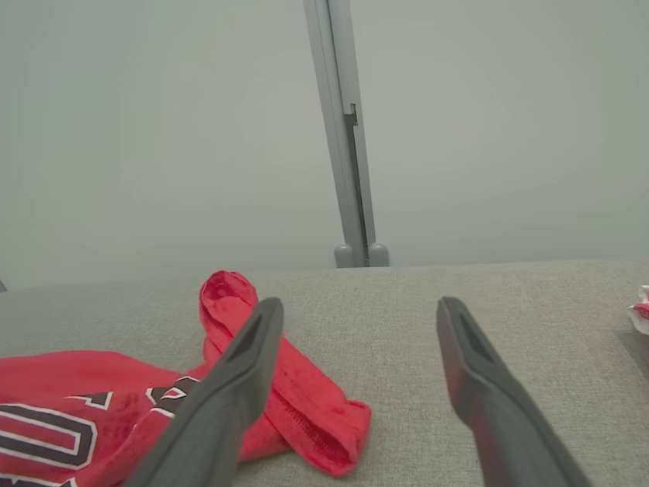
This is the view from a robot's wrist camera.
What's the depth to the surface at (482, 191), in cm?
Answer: It's roughly 67.5 cm from the lens.
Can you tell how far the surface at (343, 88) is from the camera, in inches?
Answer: Roughly 25.8 in.
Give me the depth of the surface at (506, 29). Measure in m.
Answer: That's 0.558 m.
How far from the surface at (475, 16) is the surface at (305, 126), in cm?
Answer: approx 31.2 cm
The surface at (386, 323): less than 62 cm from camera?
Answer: yes
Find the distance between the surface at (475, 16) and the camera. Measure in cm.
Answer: The camera is 56.1 cm from the surface at (475, 16).
